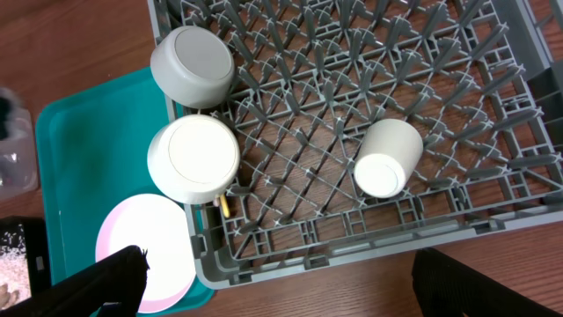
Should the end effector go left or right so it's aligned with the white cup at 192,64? left
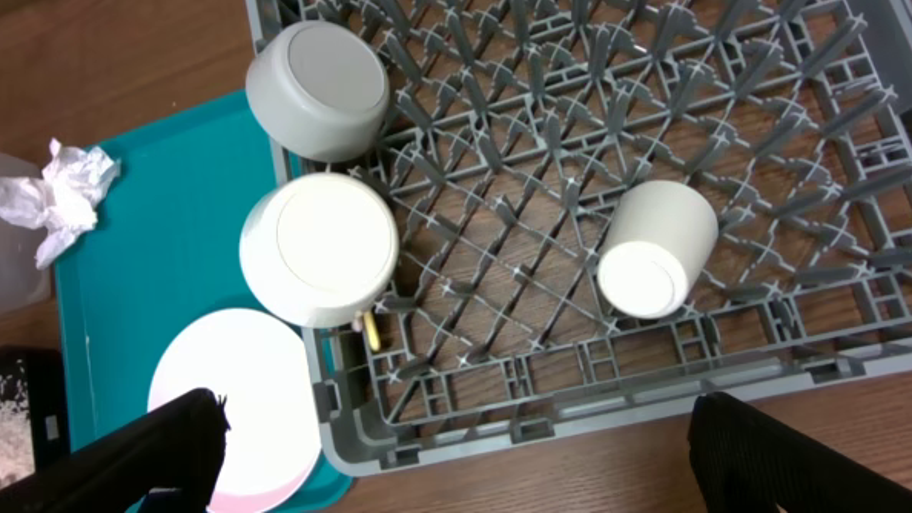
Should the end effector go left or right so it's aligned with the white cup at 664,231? right
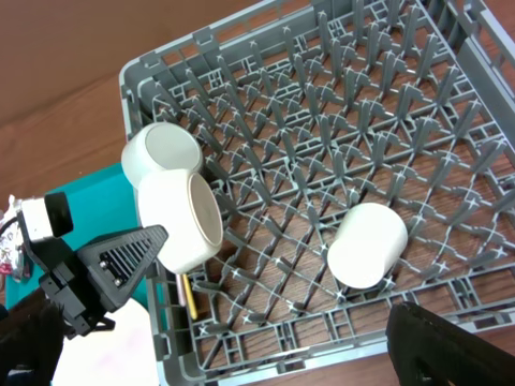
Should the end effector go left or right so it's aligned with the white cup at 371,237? right
